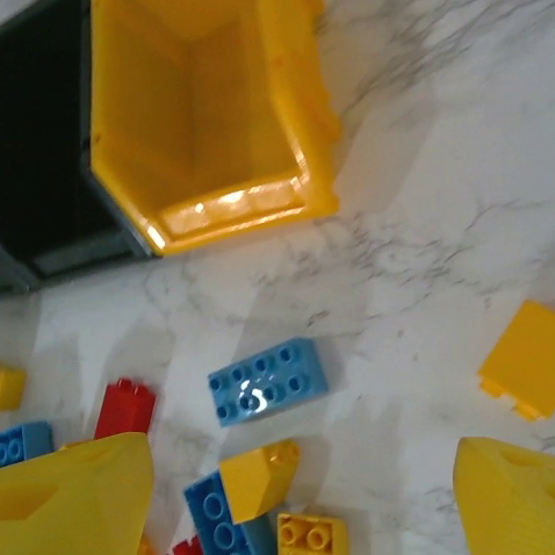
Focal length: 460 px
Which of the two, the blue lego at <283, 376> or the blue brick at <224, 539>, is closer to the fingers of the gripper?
Closest is the blue lego.
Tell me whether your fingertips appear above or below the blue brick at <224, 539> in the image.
The fingertips appear above the blue brick at <224, 539> in the image.
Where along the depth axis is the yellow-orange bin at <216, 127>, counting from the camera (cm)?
That's 31.2 cm.
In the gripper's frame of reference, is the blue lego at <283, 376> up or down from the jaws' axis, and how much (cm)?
For the arm to point straight at the blue lego at <283, 376>, its up/down shift in the end effector's frame is 7.6 cm down.
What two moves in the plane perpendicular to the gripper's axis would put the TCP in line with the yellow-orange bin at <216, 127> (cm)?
You'd move 6.1 cm to the left and 3.8 cm up.
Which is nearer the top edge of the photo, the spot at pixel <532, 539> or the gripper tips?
The gripper tips are nearer the top of the photo than the spot at pixel <532, 539>.
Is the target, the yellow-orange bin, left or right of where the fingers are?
Left.
